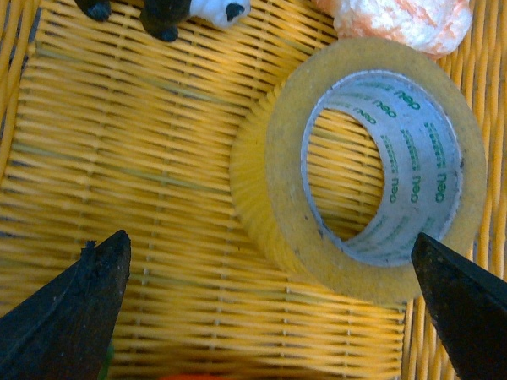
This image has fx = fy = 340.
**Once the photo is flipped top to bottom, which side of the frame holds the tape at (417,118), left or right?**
right

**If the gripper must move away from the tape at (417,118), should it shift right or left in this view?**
left

